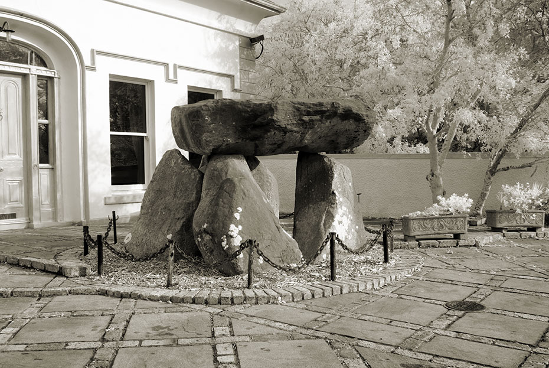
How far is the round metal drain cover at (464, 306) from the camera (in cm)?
489.1
